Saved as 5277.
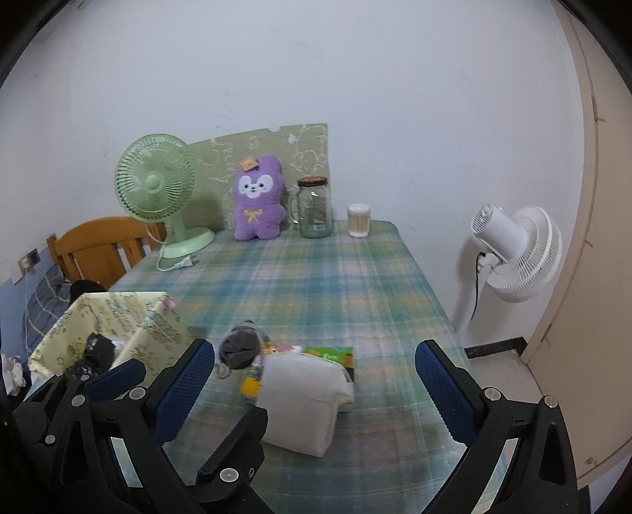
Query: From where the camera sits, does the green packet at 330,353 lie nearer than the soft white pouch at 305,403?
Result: No
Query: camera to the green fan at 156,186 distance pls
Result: 43.8 cm
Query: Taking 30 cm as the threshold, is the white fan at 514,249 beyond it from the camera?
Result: Yes
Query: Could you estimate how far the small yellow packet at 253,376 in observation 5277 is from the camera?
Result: 22.7 cm
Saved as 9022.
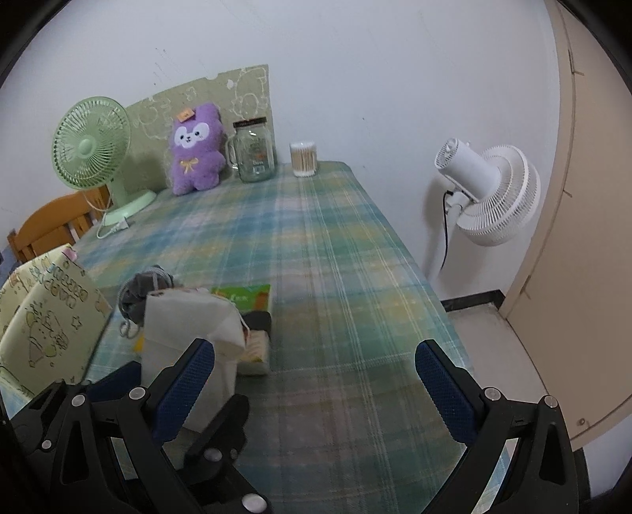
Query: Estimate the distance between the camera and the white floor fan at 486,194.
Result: 45.6 cm
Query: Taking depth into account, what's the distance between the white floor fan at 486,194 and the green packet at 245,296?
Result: 57.8 cm
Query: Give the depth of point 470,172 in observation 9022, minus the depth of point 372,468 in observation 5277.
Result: 27.8 cm
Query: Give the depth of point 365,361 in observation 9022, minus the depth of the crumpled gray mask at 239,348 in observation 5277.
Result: -8.8 cm
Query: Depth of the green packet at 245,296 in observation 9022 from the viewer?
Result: 18.5 cm
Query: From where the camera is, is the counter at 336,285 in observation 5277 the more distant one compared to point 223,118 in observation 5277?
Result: No
